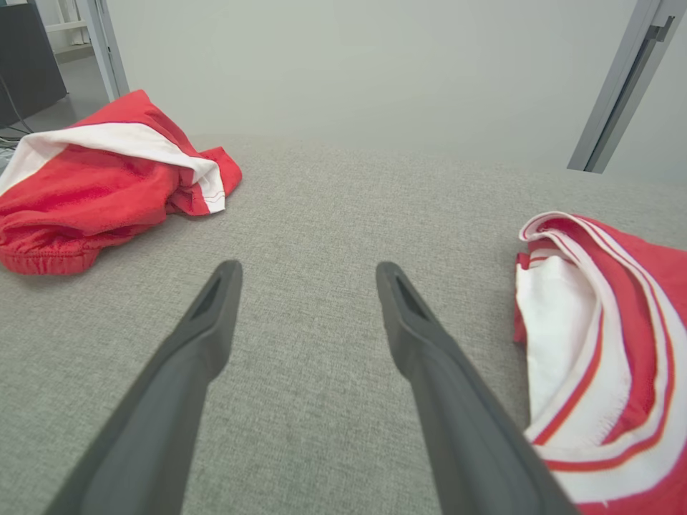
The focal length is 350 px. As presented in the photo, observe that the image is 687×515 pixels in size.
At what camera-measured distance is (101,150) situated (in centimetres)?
25.4

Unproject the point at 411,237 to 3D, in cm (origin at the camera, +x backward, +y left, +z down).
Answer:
(-26.6, -5.1, -1.6)

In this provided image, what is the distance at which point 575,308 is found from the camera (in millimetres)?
177

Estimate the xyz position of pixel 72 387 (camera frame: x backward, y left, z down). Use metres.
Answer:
(-0.174, 0.142, 0.069)

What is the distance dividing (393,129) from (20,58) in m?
1.758

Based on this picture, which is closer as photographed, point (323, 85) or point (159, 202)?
point (159, 202)

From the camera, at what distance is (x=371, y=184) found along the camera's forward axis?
335 millimetres

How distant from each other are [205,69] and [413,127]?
1.533 ft

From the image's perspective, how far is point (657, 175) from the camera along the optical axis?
0.637 m

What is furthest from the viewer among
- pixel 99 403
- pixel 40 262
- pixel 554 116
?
pixel 554 116

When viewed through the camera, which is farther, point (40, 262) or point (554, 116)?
point (554, 116)

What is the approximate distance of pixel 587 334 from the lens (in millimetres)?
168

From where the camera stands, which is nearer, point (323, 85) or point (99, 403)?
point (99, 403)

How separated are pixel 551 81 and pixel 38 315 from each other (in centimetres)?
74.4

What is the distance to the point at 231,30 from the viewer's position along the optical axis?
66.8 centimetres

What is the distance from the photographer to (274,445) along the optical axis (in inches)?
6.17

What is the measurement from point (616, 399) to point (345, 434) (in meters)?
0.112

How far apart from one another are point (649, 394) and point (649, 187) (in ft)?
1.007

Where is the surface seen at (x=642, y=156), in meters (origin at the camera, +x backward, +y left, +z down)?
(-0.629, -0.529, -0.179)

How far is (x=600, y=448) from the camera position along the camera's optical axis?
0.138 m

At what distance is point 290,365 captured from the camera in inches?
7.22

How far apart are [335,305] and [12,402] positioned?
180 mm

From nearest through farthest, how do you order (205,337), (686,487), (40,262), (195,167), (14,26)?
(205,337) → (686,487) → (40,262) → (195,167) → (14,26)
